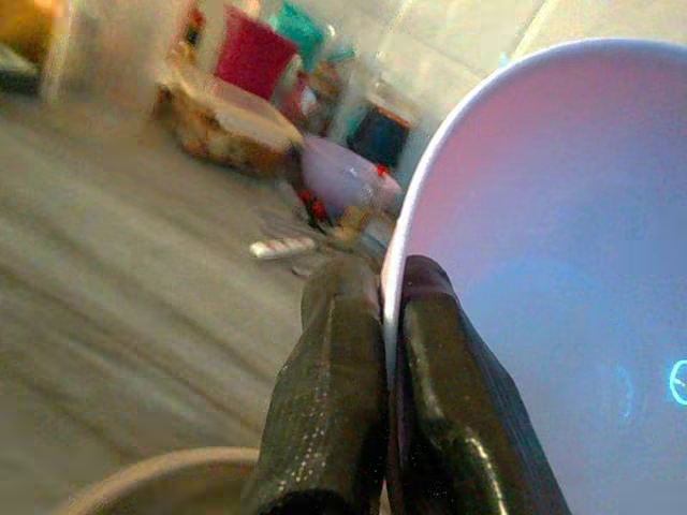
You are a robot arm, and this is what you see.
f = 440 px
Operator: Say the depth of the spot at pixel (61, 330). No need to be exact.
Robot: Approx. 215 mm.
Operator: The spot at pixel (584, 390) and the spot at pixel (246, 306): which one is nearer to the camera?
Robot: The spot at pixel (584, 390).
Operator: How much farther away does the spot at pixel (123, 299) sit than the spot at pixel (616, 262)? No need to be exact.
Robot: Approx. 123 mm.
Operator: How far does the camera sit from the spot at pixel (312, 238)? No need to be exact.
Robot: Approx. 487 mm.
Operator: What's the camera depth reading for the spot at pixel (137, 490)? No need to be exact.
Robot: Approx. 159 mm.
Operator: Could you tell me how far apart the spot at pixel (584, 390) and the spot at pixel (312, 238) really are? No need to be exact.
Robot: Approx. 374 mm.
